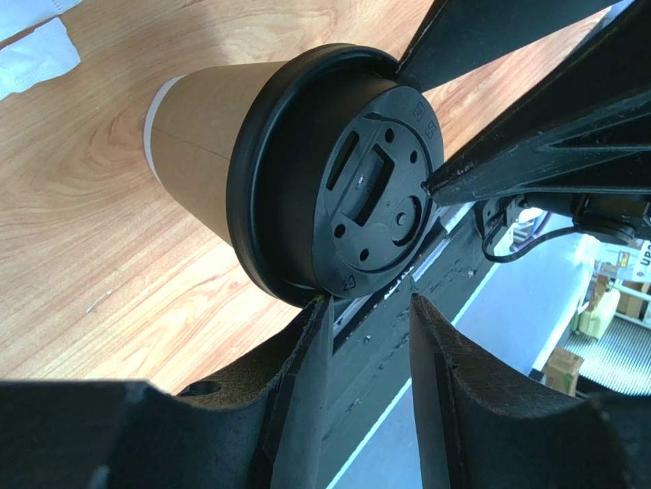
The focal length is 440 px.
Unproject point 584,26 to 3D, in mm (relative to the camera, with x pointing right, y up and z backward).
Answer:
(296, 249, -472)

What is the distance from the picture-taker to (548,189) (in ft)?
0.394

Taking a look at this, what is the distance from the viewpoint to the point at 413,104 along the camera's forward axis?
13.7cm

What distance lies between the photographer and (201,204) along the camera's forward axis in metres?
0.154

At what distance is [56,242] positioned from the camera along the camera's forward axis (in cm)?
18.2

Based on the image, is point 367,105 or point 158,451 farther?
point 367,105

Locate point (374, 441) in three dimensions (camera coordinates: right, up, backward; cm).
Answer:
(4.8, -18.9, -41.7)

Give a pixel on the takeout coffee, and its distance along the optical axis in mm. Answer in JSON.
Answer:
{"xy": [199, 133], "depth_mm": 148}

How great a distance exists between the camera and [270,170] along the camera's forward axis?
0.408 ft

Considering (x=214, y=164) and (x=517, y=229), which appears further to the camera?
(x=517, y=229)

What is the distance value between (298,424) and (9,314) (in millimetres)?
153

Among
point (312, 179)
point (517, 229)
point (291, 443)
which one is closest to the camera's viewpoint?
point (291, 443)

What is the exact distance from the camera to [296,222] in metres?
0.124

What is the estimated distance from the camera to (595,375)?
366.0 cm

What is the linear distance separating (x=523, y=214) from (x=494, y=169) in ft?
1.389

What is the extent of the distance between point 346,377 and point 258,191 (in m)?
0.257

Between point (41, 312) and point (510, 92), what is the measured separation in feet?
1.299

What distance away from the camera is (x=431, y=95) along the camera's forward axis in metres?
0.315
